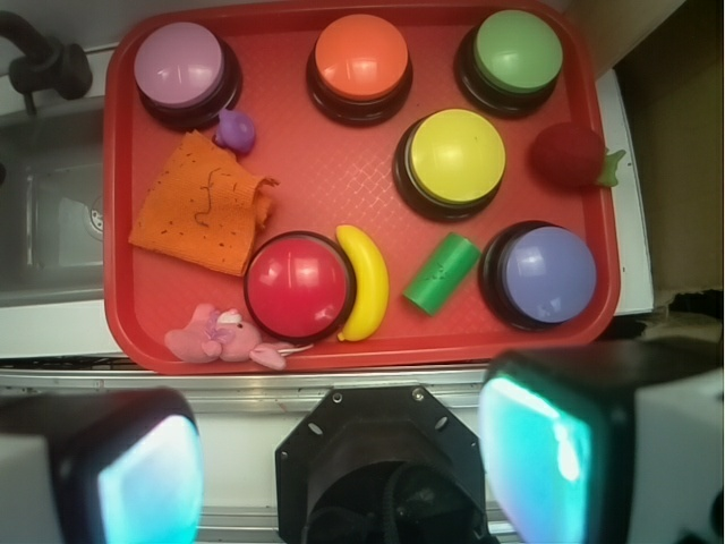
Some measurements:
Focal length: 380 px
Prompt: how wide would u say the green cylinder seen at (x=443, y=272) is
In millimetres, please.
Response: Looks like 29 millimetres.

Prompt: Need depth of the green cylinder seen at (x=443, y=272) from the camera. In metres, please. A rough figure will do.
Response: 0.27 metres.

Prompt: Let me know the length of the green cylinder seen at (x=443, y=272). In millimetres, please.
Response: Probably 62 millimetres.

